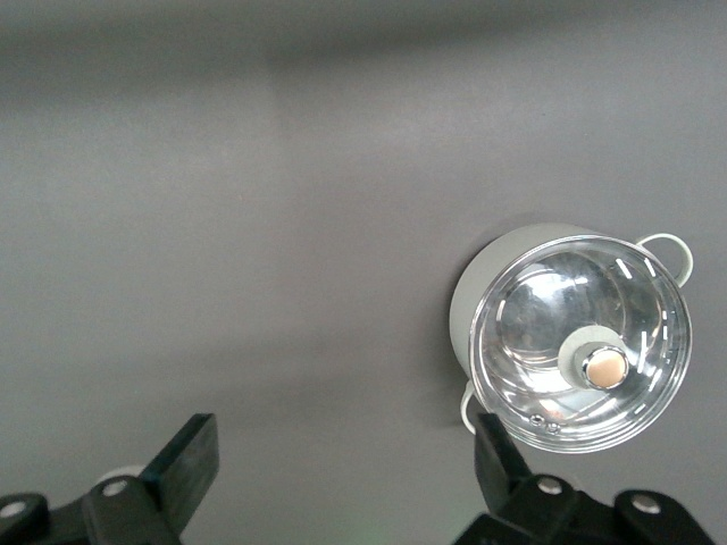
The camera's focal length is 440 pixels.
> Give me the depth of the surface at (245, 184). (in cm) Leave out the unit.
57.2
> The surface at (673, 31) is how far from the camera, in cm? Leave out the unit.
53.4
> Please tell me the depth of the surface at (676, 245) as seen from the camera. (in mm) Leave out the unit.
573
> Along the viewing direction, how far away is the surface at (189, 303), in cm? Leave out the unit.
60.2
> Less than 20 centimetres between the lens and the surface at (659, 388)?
no
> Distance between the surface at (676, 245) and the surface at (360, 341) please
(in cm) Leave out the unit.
43.7
